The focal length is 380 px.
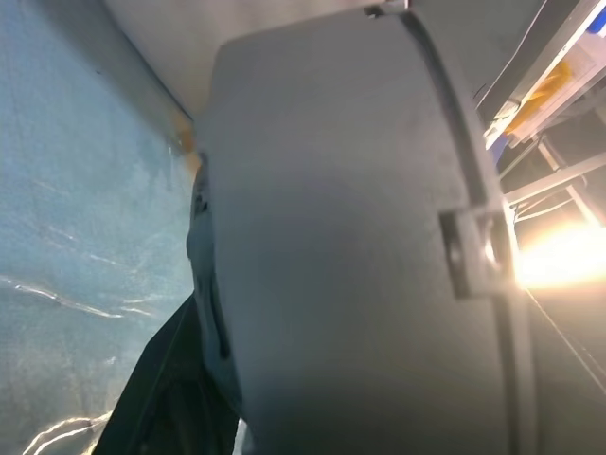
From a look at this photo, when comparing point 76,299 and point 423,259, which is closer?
point 423,259

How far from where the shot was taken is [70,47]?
33.9 cm

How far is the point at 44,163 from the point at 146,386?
218mm

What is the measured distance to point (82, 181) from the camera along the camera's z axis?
25.6 cm

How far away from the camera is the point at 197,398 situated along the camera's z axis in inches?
2.66

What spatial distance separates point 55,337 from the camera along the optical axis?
0.167 m

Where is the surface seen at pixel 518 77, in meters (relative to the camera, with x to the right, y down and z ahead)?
(0.269, -0.196, 0.464)

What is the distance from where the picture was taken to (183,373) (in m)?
0.066

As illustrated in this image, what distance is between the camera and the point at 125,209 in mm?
301

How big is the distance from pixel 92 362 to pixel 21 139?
0.442ft

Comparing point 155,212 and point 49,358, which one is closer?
point 49,358

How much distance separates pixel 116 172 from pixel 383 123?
0.314m

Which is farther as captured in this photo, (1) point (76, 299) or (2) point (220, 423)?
(1) point (76, 299)

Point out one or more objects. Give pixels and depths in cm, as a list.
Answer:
- grey housing wall (351, 237): 5.8 cm

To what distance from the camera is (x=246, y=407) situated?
0.061 metres

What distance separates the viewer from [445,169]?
5.9cm

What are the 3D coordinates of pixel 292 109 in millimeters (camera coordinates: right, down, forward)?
(-2, -20, 62)

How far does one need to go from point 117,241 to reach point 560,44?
492 mm
